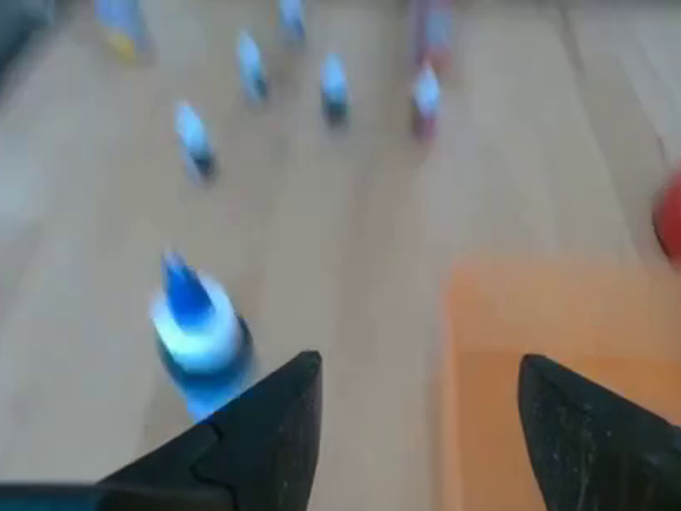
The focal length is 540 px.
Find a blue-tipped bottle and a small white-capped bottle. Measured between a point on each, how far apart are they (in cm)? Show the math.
Blue-tipped bottle: at (201, 330), depth: about 18.6 cm
Small white-capped bottle: at (249, 57), depth: about 40.3 cm
Difference across the image: about 19.5 cm
Depth difference = 40.3 - 18.6 = 21.7 cm
Straight-line distance = sqrt(difference across the image^2 + depth difference^2) = sqrt(19.5^2 + 21.7^2) = 29.2 cm
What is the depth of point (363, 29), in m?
0.501
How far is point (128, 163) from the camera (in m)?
0.375
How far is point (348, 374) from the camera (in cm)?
28.4
